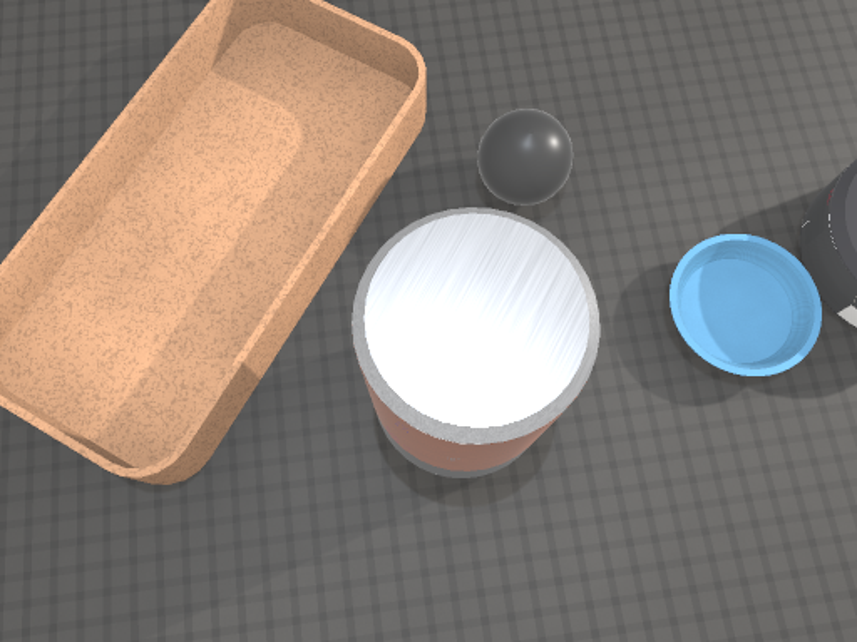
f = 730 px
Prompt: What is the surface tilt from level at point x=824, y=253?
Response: roughly 90 degrees

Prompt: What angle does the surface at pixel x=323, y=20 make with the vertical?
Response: roughly 0 degrees

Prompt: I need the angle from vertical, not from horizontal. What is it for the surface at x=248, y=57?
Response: roughly 90 degrees

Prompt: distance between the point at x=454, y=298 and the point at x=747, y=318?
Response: roughly 6.9 inches

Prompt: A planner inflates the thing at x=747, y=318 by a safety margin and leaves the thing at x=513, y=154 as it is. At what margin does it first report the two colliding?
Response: roughly 2.4 inches

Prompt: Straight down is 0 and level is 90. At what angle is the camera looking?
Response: roughly 18 degrees

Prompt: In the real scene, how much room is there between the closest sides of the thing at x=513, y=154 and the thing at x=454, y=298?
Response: roughly 2.0 inches

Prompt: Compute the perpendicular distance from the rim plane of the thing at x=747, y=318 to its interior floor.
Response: roughly 0.4 inches

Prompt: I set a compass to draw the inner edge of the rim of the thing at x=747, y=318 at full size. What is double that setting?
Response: roughly 2.4 inches

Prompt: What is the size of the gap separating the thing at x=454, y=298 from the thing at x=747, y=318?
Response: roughly 2.4 inches

